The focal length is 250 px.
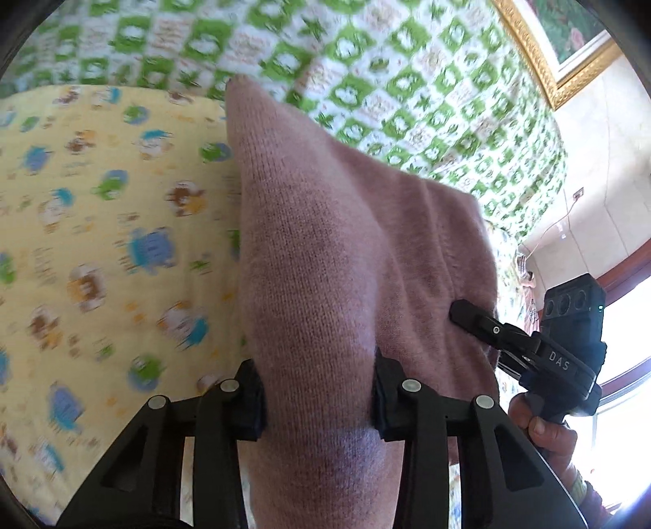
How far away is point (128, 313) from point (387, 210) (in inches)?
7.32

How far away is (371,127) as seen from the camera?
0.240 metres

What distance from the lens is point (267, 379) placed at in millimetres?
79

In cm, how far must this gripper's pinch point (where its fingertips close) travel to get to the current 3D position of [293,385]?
5.6

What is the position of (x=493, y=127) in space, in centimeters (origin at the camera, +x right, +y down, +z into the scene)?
(24.9, -21.0, 25.0)

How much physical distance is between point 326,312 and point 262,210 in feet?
0.145

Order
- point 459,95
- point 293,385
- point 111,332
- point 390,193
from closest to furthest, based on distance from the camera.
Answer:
1. point 293,385
2. point 111,332
3. point 390,193
4. point 459,95

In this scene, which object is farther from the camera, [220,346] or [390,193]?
[390,193]

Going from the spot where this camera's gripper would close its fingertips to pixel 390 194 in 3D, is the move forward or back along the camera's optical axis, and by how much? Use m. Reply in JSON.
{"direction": "forward", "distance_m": 0.047}

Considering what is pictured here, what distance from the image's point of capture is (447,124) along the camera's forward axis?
24.5 centimetres

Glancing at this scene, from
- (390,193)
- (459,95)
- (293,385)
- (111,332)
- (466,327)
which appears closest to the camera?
(293,385)

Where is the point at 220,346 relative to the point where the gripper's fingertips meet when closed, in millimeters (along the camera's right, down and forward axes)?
(-65, 13, 20)

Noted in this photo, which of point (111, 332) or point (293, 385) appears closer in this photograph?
point (293, 385)

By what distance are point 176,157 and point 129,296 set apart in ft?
0.372

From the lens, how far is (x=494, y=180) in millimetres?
345

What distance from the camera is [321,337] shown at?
0.076 meters

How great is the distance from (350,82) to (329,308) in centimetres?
21.9

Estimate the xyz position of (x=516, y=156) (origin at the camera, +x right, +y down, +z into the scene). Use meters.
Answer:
(0.340, -0.202, 0.299)

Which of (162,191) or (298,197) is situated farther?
(162,191)

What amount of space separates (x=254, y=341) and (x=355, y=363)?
0.117 ft

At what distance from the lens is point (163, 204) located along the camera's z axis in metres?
0.150

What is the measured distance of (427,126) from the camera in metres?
0.245

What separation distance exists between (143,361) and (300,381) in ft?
0.373

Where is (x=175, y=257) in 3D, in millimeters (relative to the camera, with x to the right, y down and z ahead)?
(-94, -10, 144)

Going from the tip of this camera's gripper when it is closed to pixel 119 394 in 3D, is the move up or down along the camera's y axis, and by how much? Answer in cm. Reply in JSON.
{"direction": "down", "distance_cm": 3.9}

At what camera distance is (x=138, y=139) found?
0.471 ft

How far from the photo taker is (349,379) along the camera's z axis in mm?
76
